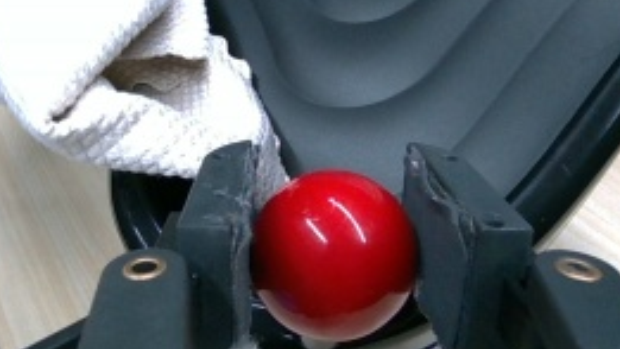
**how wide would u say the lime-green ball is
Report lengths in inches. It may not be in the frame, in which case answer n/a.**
n/a

**Give a pixel on a glossy red ball, and its distance along the optical axis in inches. It may not be in the frame, in which case answer n/a.**
[333, 252], 3.2 inches

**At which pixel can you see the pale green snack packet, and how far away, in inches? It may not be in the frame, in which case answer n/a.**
n/a

